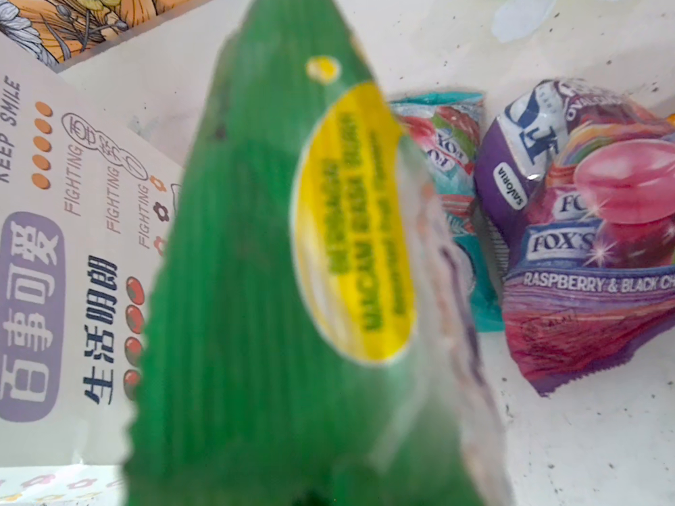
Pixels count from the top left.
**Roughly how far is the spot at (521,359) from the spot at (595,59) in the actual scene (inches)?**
7.5 in

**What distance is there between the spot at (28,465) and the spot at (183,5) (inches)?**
18.9 in

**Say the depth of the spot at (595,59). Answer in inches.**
11.1 in

